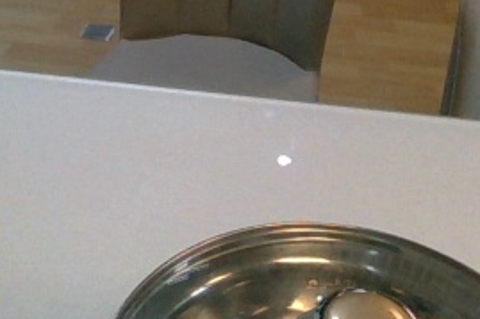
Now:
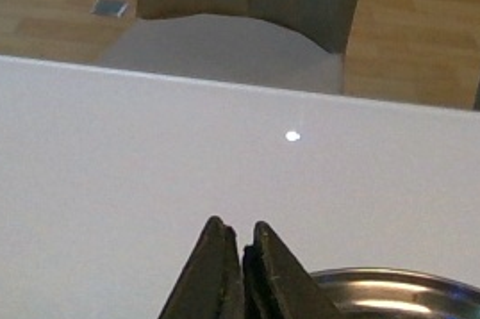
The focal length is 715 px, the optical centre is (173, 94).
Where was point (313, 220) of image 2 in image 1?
[269, 213]
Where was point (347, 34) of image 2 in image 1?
[321, 53]
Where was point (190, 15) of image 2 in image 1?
[172, 36]
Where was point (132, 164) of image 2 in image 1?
[104, 166]
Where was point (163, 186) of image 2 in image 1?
[132, 185]
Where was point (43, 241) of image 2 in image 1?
[19, 234]
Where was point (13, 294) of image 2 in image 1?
out of view
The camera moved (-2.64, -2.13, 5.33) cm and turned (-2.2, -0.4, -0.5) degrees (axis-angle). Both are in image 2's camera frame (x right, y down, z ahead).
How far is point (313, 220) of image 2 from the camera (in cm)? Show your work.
In image 1: (269, 213)
Lens distortion: small
With the camera's turn undone = (269, 213) rotated by (2.2, 0.4, 0.5) degrees = (273, 186)
Shift in x = 273 - 313 = -40 px
Pixels from centre = 273 - 173 = 100 px
Depth = (focal length * move right - pixels from centre * move ahead) / shift = (715 * (-2.64) - 100 * 5.33) / (-40) = (-1887.6 - 533) / (-40) = -2420.6 / (-40) = 60.5 cm
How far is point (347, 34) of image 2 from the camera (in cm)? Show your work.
In image 1: (321, 53)
Lens distortion: small
With the camera's turn undone = (321, 53) rotated by (2.2, 0.4, 0.5) degrees = (327, 27)
Shift in x = 327 - 347 = -20 px
Pixels from centre = 327 - 173 = 154 px
Depth = (focal length * move right - pixels from centre * move ahead) / shift = (715 * (-2.64) - 154 * 5.33) / (-20) = (-1887.6 - 820.82) / (-20) = -2708.42 / (-20) = 135.4 cm
